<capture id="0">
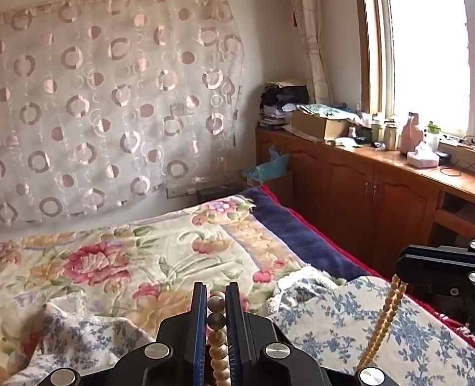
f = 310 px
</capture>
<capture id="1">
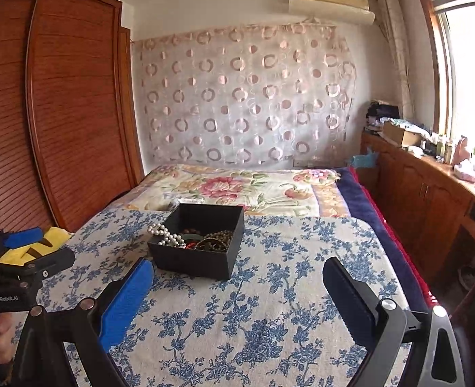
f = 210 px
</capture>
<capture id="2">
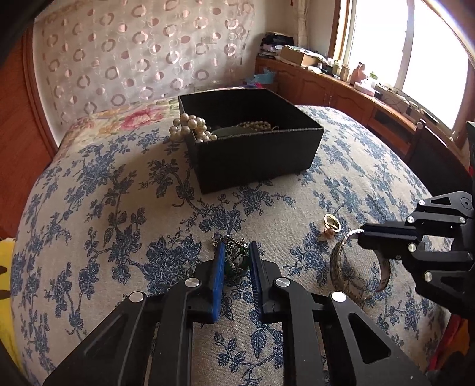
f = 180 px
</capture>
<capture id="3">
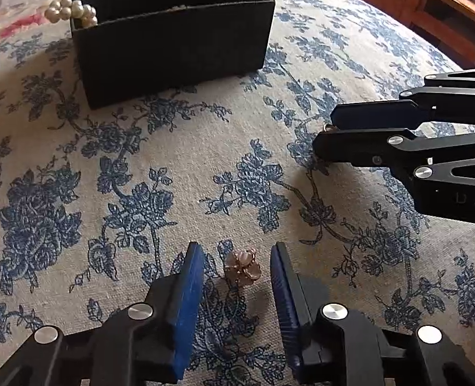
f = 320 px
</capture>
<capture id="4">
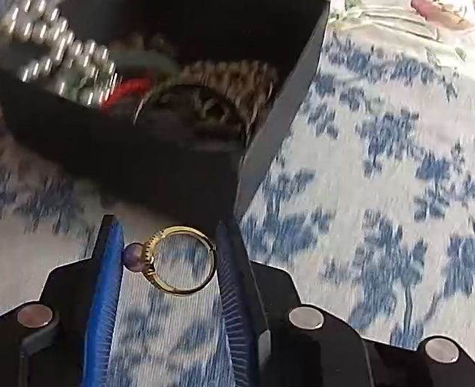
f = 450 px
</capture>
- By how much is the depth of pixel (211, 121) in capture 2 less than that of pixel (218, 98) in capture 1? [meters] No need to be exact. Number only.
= 1.8
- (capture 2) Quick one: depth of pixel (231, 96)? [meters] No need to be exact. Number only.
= 0.2
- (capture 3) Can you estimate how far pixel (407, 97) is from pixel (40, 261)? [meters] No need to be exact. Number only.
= 0.2
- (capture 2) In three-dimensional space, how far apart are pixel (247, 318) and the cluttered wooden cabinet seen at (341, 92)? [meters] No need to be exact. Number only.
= 1.5
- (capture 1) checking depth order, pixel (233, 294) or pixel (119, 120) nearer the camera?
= pixel (233, 294)
